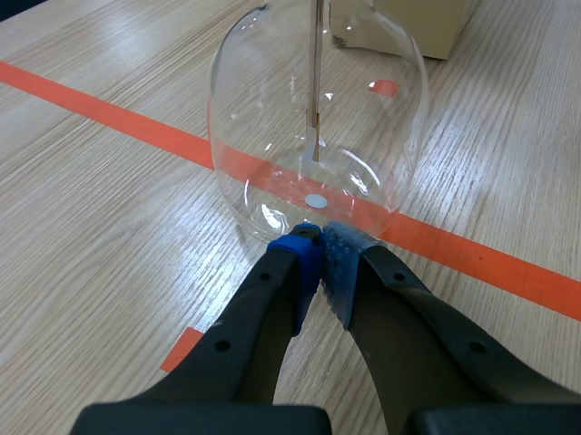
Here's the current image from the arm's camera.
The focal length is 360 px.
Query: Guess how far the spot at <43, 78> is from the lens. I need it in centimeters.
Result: Around 28.7 cm.
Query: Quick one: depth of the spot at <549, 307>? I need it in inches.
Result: Around 6.0 in.
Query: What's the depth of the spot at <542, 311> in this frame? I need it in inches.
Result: Around 6.0 in.
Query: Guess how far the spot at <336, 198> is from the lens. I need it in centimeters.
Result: Around 18.8 cm.
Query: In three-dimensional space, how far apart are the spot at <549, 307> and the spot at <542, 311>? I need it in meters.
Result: Around 0.004 m.
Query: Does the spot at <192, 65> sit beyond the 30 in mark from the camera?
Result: Nope.
